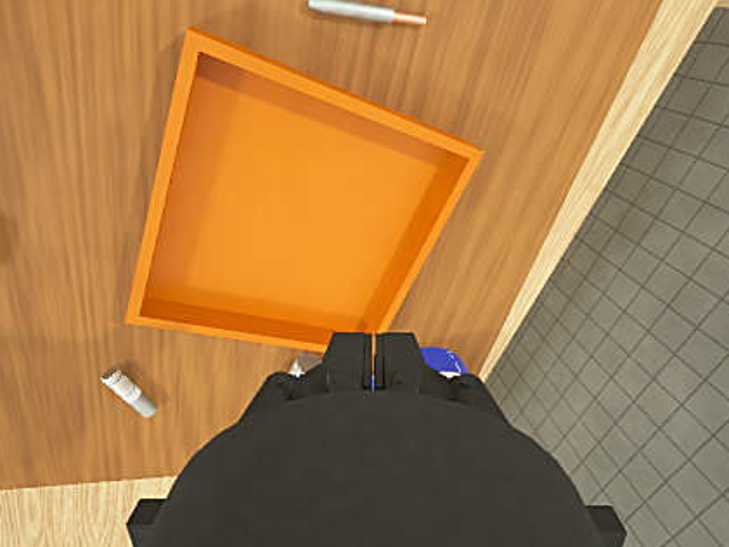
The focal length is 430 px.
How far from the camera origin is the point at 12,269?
230 millimetres

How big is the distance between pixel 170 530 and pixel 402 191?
0.224 meters

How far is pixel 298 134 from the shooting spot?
0.223 m

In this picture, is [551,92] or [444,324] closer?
[551,92]

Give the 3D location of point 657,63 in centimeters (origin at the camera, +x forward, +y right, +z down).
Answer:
(25.3, 17.5, -12.6)

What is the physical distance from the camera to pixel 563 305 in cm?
70.3

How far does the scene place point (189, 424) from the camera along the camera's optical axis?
1.073 ft

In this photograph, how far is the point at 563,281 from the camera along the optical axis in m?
0.709

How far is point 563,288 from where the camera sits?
70.7 centimetres

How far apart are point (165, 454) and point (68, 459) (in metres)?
0.065

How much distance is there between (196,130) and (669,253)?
591 millimetres

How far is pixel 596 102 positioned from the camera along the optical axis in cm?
25.7

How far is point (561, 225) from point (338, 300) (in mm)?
168

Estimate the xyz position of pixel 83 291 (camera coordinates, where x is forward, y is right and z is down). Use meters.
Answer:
(0.247, -0.161, 0.010)

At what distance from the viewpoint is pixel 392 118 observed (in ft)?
0.693

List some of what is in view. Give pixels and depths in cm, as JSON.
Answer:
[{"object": "plug", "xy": [361, 11], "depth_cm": 19.4}, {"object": "battery", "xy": [129, 392], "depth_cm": 28.3}, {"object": "tray", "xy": [288, 203], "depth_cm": 24.3}]
